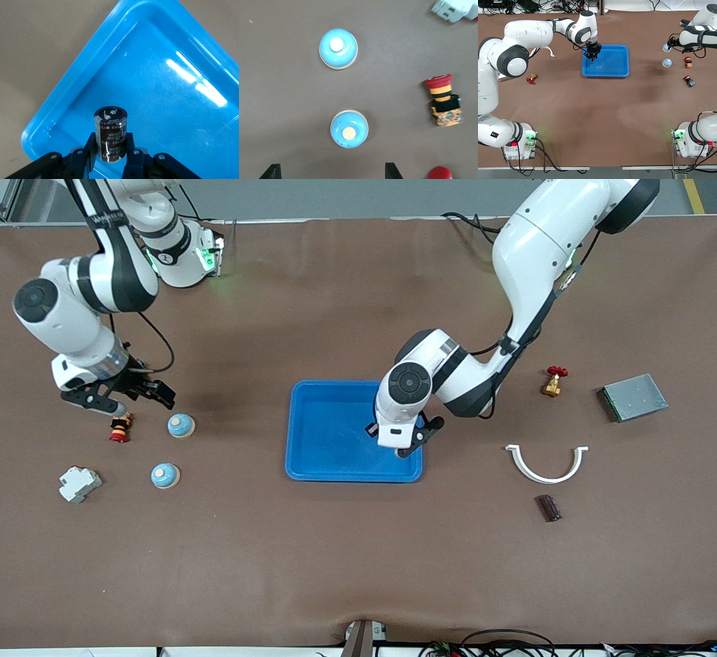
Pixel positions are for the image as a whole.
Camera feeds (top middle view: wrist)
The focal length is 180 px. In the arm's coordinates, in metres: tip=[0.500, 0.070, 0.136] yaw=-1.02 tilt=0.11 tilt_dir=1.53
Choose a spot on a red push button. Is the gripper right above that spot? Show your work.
Red push button: at (439, 176)
Spot straight below the gripper: (343, 137)
Error right in the picture ~ 0.153 m
Error up in the picture ~ -0.067 m
Picture right, in the arm's axes = (cos(yaw), sin(yaw)) = (cos(-1.02), sin(-1.02)) = (0.523, -0.852)
Picture up, in the arm's axes = (-sin(yaw), cos(yaw)) = (0.852, 0.523)
Move = error right * picture right + error up * picture up = 0.153 * (0.523, -0.852) + (-0.067) * (0.852, 0.523) = (0.023, -0.165) m
Target = tip + move = (0.500, 0.070) + (0.023, -0.165) = (0.523, -0.095) m
Distance to move = sqrt(0.023**2 + (-0.165)**2) = 0.167 m
Lined up (within 0.02 m)? 0.167 >= 0.02, so no
